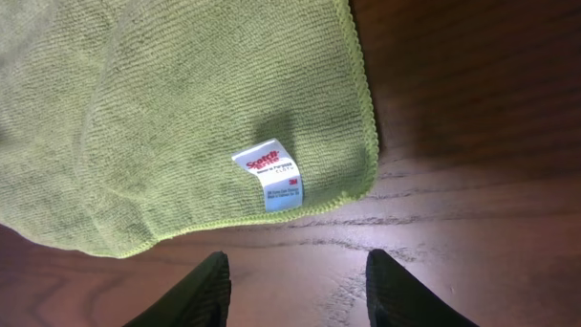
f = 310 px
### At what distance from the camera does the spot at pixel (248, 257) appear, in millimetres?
167 mm.

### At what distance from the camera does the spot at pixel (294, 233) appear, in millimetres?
149 mm.

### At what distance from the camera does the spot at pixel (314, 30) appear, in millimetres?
116 mm.

